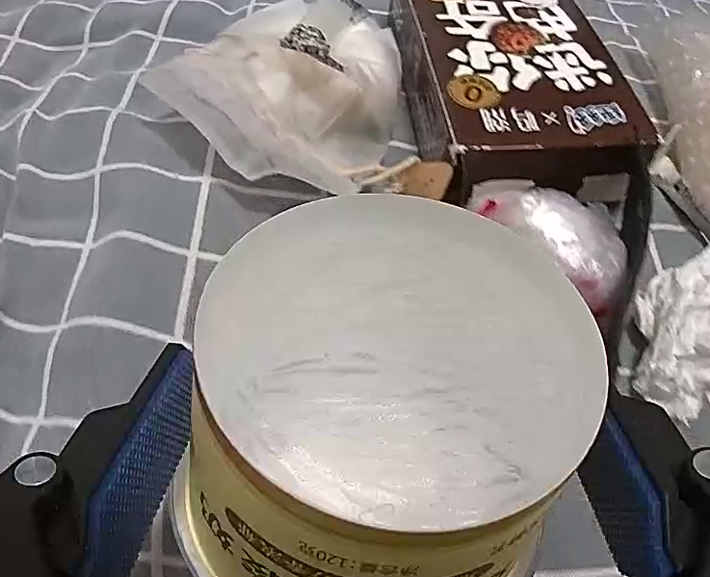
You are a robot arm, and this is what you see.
Of point column 206, row 457 and point column 26, row 296, nearest the camera position is point column 206, row 457.
In this image, the depth of point column 113, row 246 is roughly 21.2 cm.
The distance from the camera to point column 611, row 568 comes out to 16.1 cm.
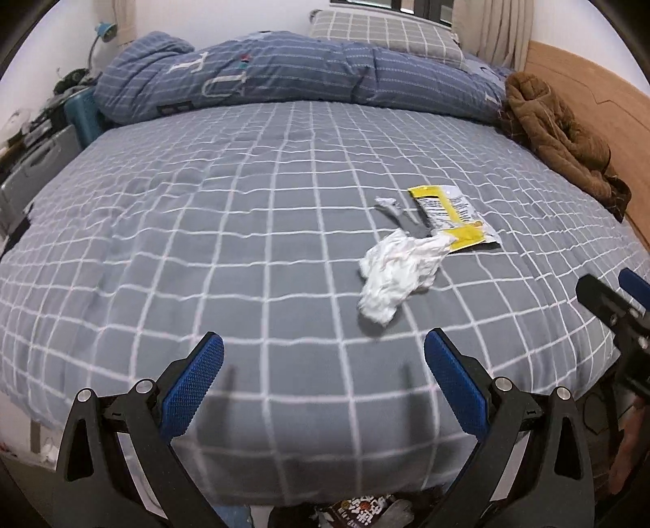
Of point column 234, row 130 and point column 466, row 99, nearest the camera position is point column 234, row 130.
In this image, the depth of point column 361, row 200 is roughly 26.2 cm.
The distance from the camera to point column 253, row 118 comes out to 52.3 cm.
